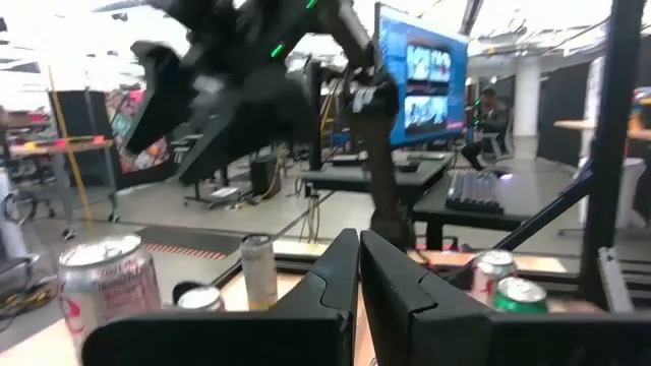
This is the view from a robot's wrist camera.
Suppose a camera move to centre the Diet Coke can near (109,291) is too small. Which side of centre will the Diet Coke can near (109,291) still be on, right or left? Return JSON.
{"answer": "left"}
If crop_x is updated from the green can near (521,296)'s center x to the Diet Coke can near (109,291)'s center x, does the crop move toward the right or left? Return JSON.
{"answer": "left"}
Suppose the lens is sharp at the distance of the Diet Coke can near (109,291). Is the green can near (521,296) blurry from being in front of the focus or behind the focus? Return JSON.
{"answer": "behind the focus"}
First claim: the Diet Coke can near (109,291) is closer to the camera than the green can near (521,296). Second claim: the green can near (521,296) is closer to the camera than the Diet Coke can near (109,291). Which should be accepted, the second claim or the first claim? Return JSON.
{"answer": "the first claim"}
